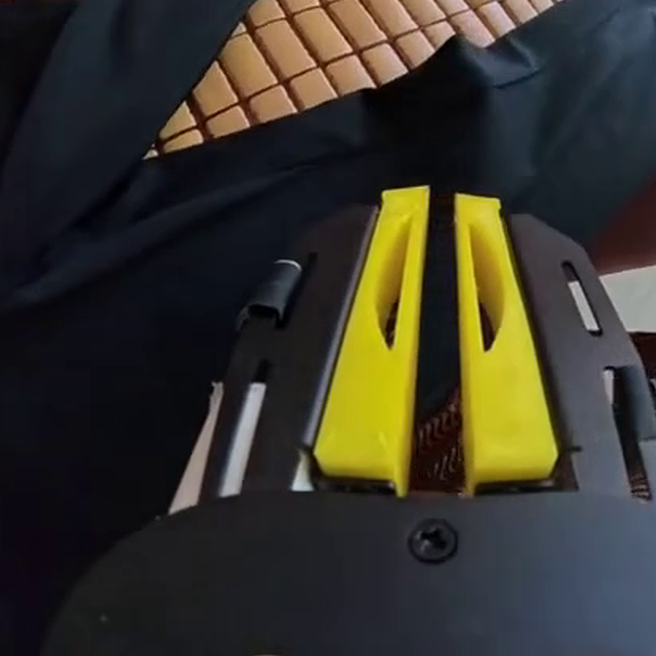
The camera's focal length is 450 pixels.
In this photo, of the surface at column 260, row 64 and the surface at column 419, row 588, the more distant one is the surface at column 260, row 64.
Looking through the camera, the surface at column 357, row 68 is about 225mm away.
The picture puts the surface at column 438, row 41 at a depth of 231mm.
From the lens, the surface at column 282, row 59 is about 221mm away.
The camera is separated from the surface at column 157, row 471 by 213mm.
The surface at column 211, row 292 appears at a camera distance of 216mm.
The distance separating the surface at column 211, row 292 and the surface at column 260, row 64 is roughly 126mm.
